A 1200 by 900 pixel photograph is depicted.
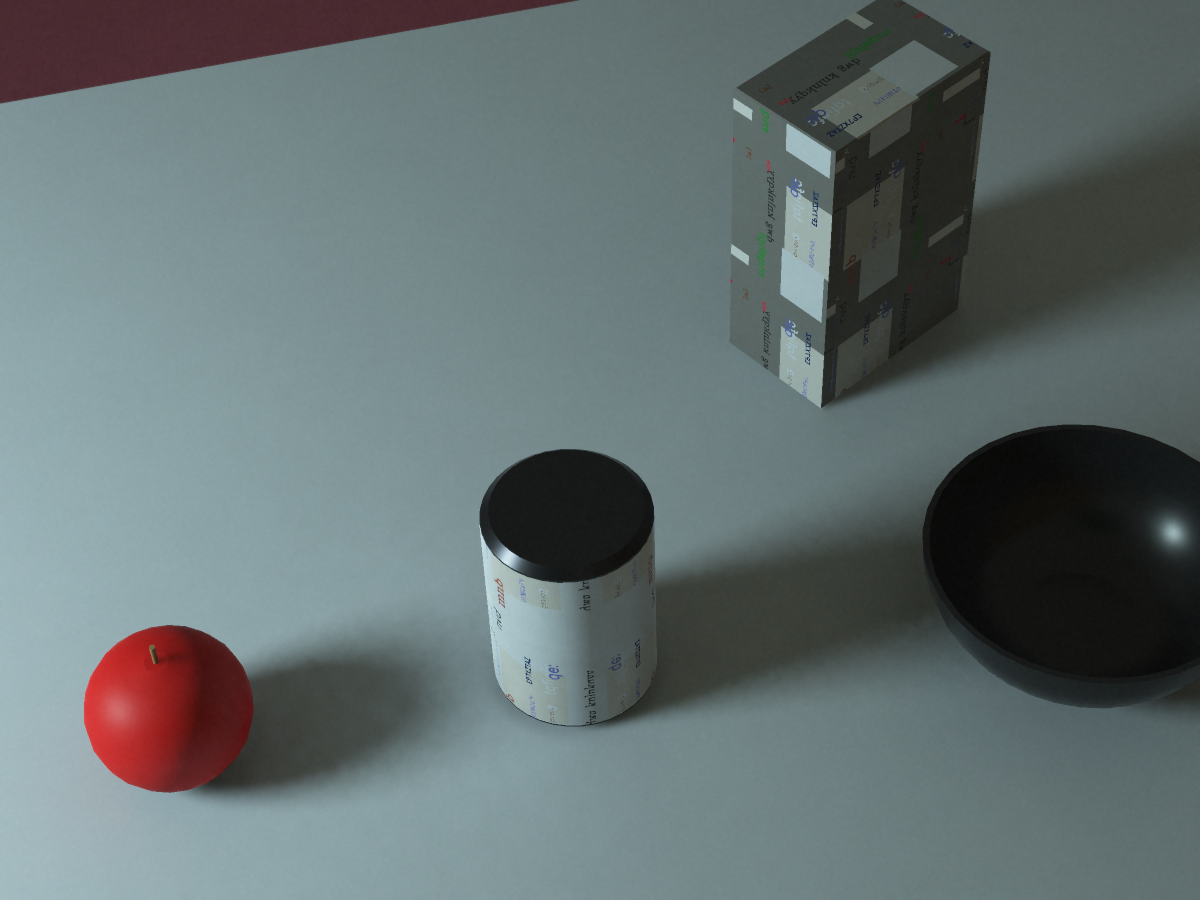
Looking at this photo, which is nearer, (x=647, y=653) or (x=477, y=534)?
(x=647, y=653)

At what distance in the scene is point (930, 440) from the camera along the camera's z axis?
3.800ft

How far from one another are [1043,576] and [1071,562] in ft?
0.052

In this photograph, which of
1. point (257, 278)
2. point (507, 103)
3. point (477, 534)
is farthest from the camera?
point (507, 103)

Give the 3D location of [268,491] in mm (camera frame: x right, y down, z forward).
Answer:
(-162, 20, 1148)

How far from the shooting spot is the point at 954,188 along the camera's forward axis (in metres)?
1.145

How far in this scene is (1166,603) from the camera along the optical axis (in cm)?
107.7

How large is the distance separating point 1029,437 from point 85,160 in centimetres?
56.4

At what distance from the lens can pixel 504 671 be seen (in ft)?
3.412

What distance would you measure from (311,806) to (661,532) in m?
0.218

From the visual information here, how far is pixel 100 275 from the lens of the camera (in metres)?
1.256

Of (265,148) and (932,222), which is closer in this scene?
(932,222)

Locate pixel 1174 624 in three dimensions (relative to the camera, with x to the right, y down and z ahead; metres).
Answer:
(0.261, 0.079, 1.067)

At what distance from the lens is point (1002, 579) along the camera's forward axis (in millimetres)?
1090

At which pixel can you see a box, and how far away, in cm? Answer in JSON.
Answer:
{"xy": [853, 195], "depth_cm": 108.2}

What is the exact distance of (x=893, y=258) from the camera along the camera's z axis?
1.141m

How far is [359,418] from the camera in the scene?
1.180 metres

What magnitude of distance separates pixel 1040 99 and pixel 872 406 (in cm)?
26.2
